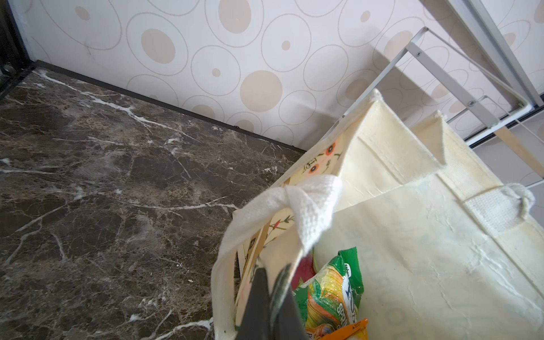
The camera's distance to the white strap handle near (309,206) comes out to 80 millimeters.
The spot at (426,30) lies at roughly 324 millimeters from the camera.
The spot at (428,300) has a depth from the camera of 223 millimeters.
Depth comparison of the spot at (348,138) and the spot at (64,210): the farther is the spot at (64,210).
The range from the camera to the spot at (332,118) is 565 millimeters.
